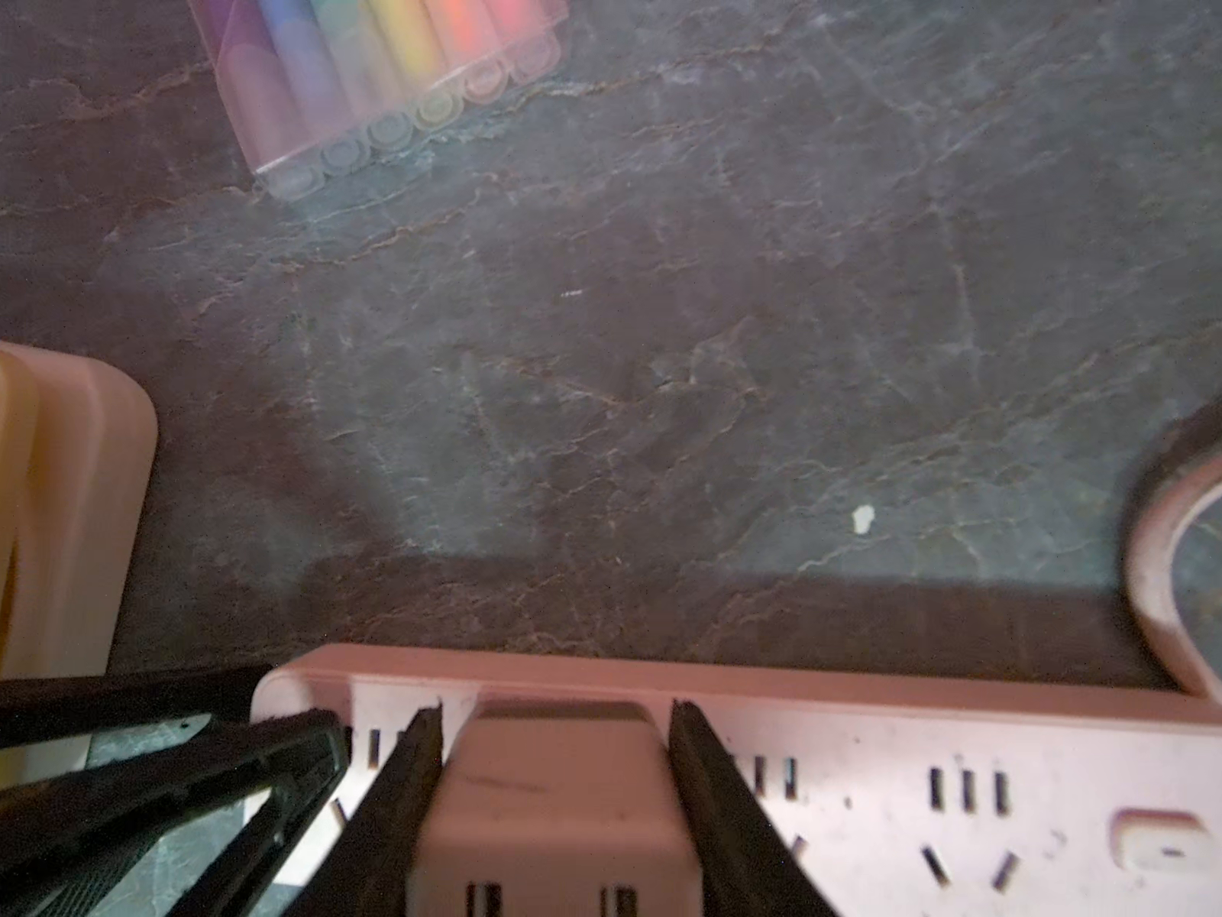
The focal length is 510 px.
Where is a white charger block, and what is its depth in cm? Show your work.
Position in the image: (557, 811)
Edge pixels: (428, 810), (681, 810)
Apparent span = 681 − 428 = 253 px
Physical span ≈ 3.6 cm
Distance = focal length × physical span / apparent span = 510 × 3.6 / 253 = 7.3 cm
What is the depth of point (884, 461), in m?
0.139
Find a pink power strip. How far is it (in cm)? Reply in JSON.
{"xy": [931, 739], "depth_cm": 10.8}
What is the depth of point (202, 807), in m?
0.088
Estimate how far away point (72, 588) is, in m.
0.134
